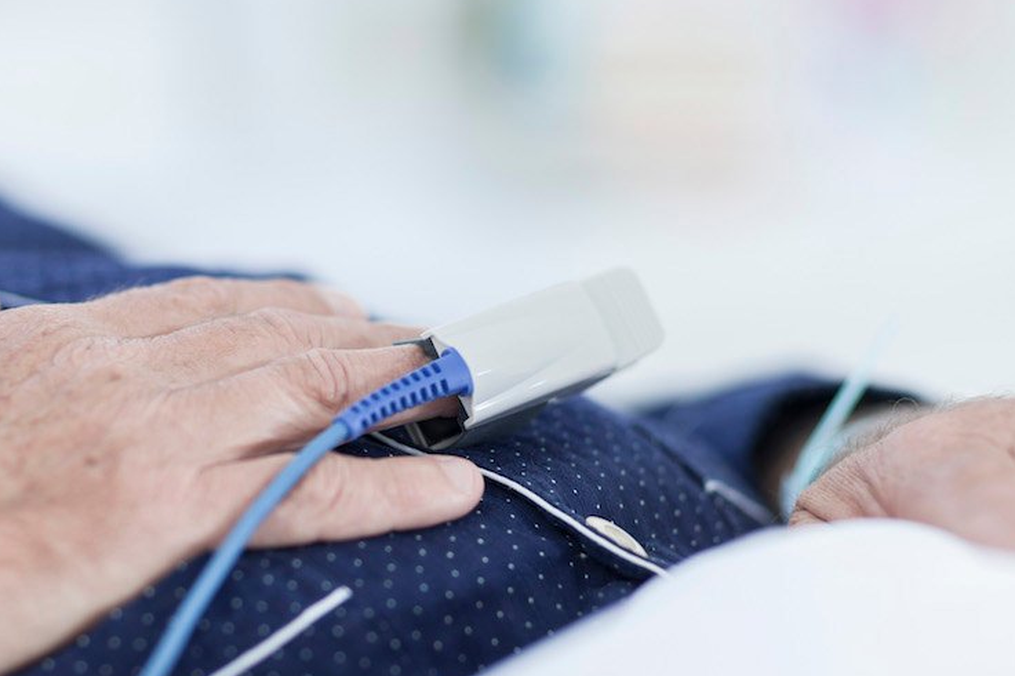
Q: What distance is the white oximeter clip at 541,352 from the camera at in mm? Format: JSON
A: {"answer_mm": 344}
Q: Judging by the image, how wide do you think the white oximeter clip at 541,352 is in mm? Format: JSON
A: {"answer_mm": 23}
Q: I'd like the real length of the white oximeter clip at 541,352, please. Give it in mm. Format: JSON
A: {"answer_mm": 60}
